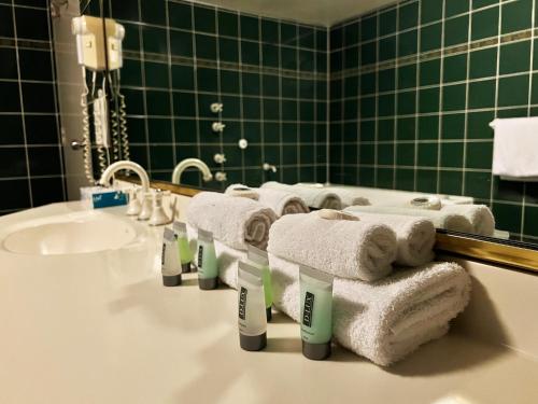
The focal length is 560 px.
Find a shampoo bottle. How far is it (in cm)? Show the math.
Pixel: (207, 261)
Endpoints: (202, 230), (209, 289)
Apparent size = sqrt((209 - 202)^2 + (289 - 230)^2) = 59 px
Real size ≈ 8.0 cm
Depth = focal length * real size / apparent size = 560 * 8.0 / 59 = 75.9 cm
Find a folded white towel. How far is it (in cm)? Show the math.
Pixel: (383, 307)
Endpoints: (275, 303), (461, 309)
Apparent size = sqrt((461 - 275)^2 + (309 - 303)^2) = 186 px
Real size ≈ 18.6 cm
Depth = focal length * real size / apparent size = 560 * 18.6 / 186 = 56.0 cm
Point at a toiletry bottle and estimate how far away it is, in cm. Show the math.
Pixel: (315, 312)
Endpoints: (314, 269), (317, 360)
Apparent size = sqrt((317 - 314)^2 + (360 - 269)^2) = 91 px
Real size ≈ 9.1 cm
Depth = focal length * real size / apparent size = 560 * 9.1 / 91 = 56.0 cm
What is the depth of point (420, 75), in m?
0.737
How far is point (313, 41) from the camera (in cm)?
86.7
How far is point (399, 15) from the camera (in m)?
0.729
